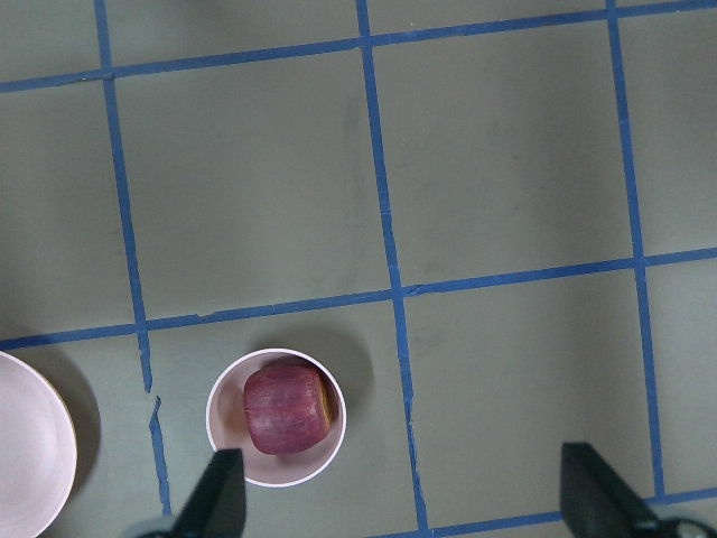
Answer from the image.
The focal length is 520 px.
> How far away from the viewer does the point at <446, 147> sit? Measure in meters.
0.492 m
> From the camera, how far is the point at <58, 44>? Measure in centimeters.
47.9 cm
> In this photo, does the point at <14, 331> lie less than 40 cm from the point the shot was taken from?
No
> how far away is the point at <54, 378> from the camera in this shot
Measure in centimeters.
49.3 cm
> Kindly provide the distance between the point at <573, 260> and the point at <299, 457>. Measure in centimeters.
31.6 cm
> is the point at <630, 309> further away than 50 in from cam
No
